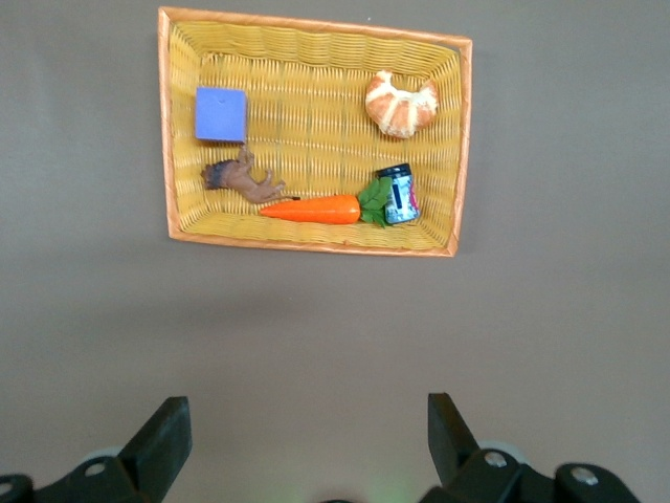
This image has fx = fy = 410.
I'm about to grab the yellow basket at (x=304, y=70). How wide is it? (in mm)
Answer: The real-world width of the yellow basket at (x=304, y=70) is close to 396 mm.
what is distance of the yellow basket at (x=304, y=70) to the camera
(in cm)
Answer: The camera is separated from the yellow basket at (x=304, y=70) by 56.5 cm.
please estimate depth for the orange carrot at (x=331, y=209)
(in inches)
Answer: From the lens, the orange carrot at (x=331, y=209) is about 22.6 in away.
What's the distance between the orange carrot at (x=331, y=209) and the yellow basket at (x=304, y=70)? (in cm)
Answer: Taking depth into account, the orange carrot at (x=331, y=209) and the yellow basket at (x=304, y=70) are 19.7 cm apart.
